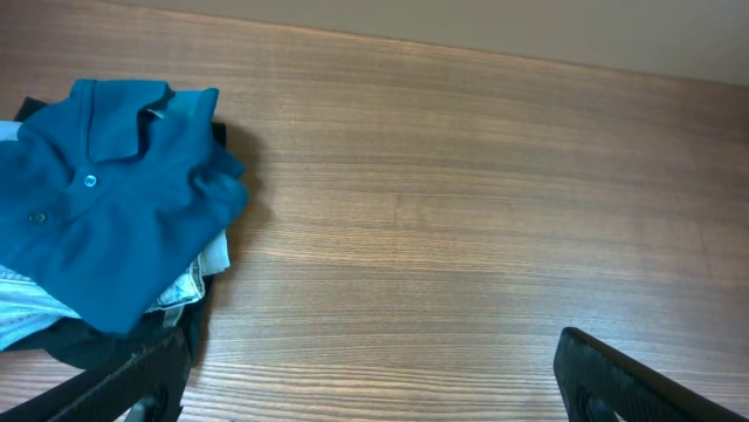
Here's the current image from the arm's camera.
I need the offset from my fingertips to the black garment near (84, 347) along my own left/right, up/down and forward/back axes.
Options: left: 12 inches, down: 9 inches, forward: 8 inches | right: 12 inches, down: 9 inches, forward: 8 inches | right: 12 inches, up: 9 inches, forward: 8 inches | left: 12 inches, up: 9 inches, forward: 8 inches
left: 12 inches, down: 9 inches, forward: 8 inches

